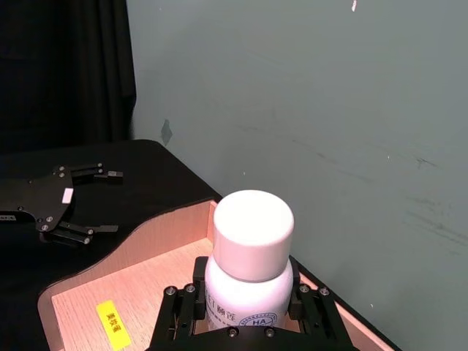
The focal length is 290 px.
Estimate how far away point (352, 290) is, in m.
0.402
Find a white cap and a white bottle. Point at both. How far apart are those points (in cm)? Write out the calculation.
White cap: pixel (254, 221), depth ~ 11.9 cm
White bottle: pixel (249, 270), depth ~ 11.6 cm
Offset across the image ~ 1.9 cm
Depth offset = 11.9 - 11.6 = 0.3 cm
Distance = sqrt(offset across the image**2 + depth offset**2) = sqrt(1.9**2 + 0.3**2) = 1.9 cm
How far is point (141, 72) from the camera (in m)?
0.858
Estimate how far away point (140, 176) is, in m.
0.652
